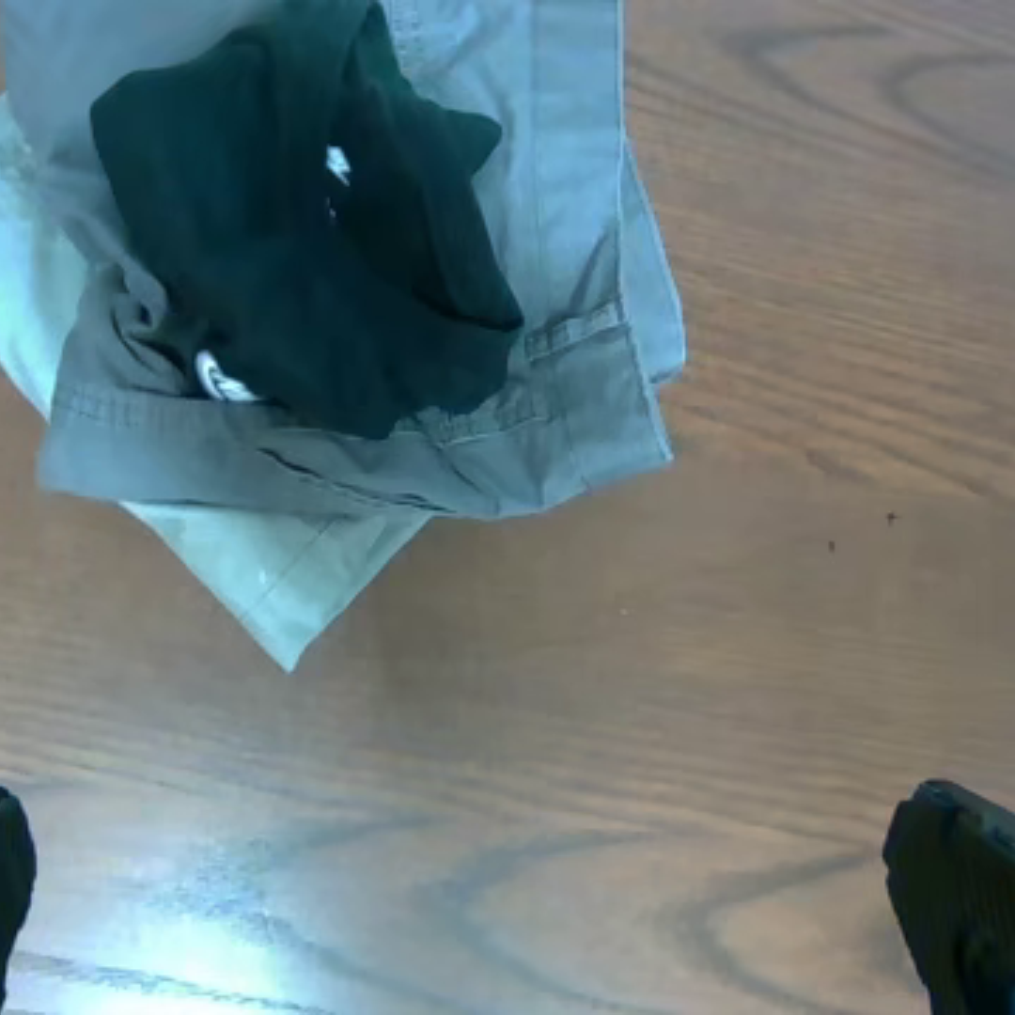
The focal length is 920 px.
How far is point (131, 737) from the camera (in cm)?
38.1
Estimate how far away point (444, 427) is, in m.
0.365
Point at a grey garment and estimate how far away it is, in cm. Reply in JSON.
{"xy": [153, 446], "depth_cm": 34.6}
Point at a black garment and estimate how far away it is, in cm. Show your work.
Pixel: (339, 294)
Opposite edges: (159, 277), (473, 175)
Span in pixels = sqrt((473 - 159)^2 + (277 - 175)^2) = 330 px
Real span ≈ 12.8 cm
Distance from the camera = focal length * real span / span in pixels = 920 * 12.8 / 330 = 35.7 cm
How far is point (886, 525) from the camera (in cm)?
46.6
